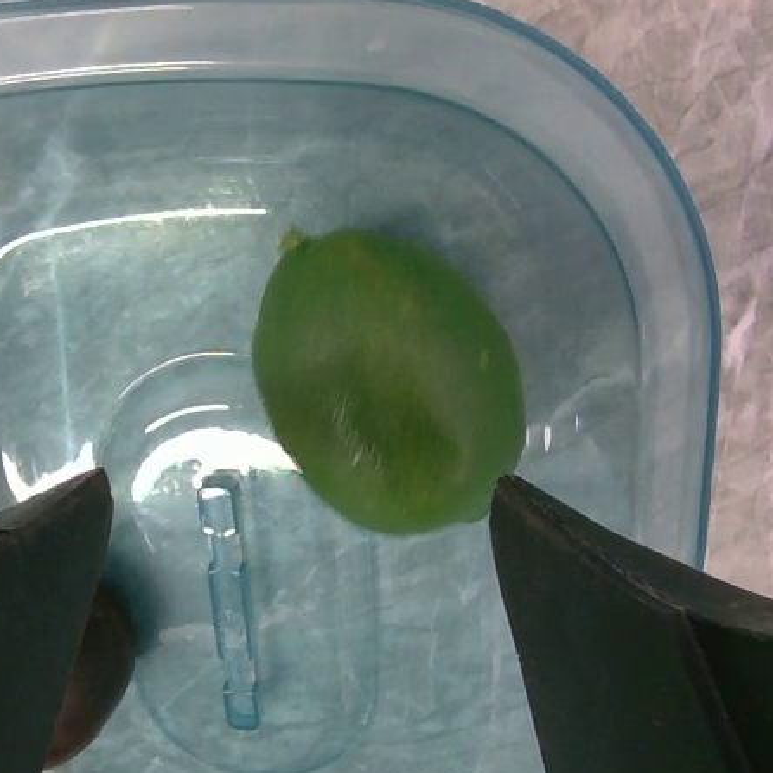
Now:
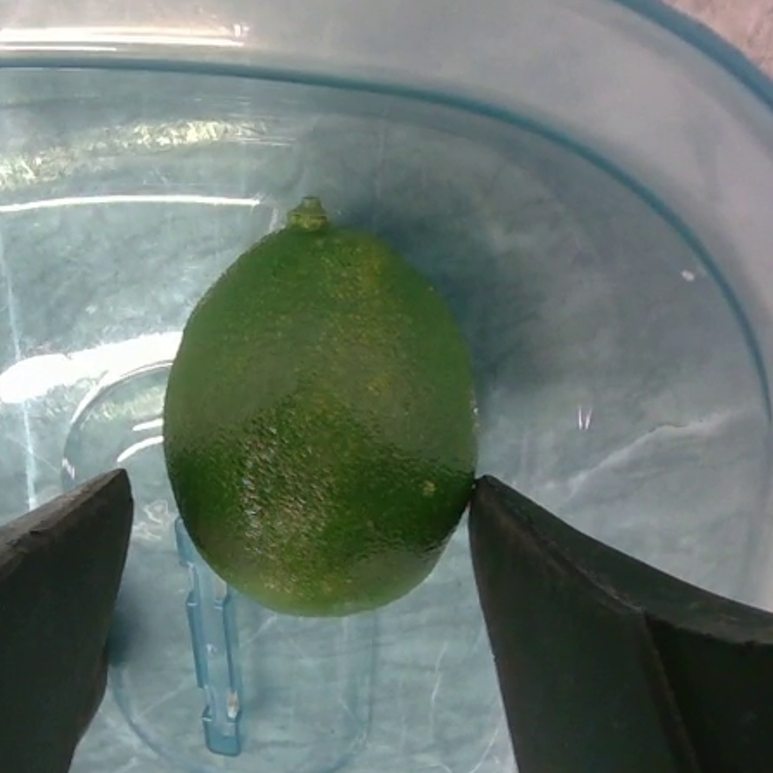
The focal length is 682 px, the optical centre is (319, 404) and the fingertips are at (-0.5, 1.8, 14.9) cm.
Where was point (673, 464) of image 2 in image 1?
[608, 412]
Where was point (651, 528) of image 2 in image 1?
[598, 472]
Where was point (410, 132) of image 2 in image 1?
[374, 153]
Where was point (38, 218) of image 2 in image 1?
[84, 239]
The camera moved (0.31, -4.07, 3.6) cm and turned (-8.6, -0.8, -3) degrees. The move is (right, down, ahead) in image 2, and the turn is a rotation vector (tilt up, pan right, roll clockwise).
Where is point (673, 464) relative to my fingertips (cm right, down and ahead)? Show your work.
Same point in image 1: (608, 412)
Lens distortion: small
With the camera's turn undone = (608, 412) rotated by (8.6, 0.8, 3) degrees = (624, 324)
Shift in y = 324 - 464 = -140 px
Pixels from centre = 324 - 404 = -80 px
Depth = (focal length * move down - pixels from centre * move ahead) / shift = (682 * (-4.07) - (-80) * 3.6) / (-140) = (-2775.74 - (-288)) / (-140) = -2487.74 / (-140) = 17.8 cm
Right of the camera = (x - centre x) * depth / focal length = (673 - 319) * 17.8 / 682 = 9.2 cm
Down from the camera = (y - centre y) * depth / focal length = (464 - 404) * 17.8 / 682 = 1.6 cm
From the fingertips = (right, down, depth) - fingertips = (9.2, 1.6, 17.8) - (-0.5, 1.8, 14.9) = (9.7, -0.2, 2.9) cm
Between the fingers? no
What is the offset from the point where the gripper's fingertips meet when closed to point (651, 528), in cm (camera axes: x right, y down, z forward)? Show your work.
Same point in image 1: (598, 472)
Lens distortion: small
With the camera's turn undone = (598, 472) rotated by (8.6, 0.8, 3) degrees = (606, 384)
Shift in y = 384 - 528 = -144 px
Pixels from centre = 384 - 404 = -20 px
Depth = (focal length * move down - pixels from centre * move ahead) / shift = (682 * (-4.07) - (-20) * 3.6) / (-144) = (-2775.74 - (-72)) / (-144) = -2703.74 / (-144) = 18.8 cm
Right of the camera = (x - centre x) * depth / focal length = (651 - 319) * 18.8 / 682 = 9.2 cm
Down from the camera = (y - centre y) * depth / focal length = (528 - 404) * 18.8 / 682 = 3.4 cm
From the fingertips = (right, down, depth) - fingertips = (9.2, 3.4, 18.8) - (-0.5, 1.8, 14.9) = (9.7, 1.6, 3.9) cm
Between the fingers? no
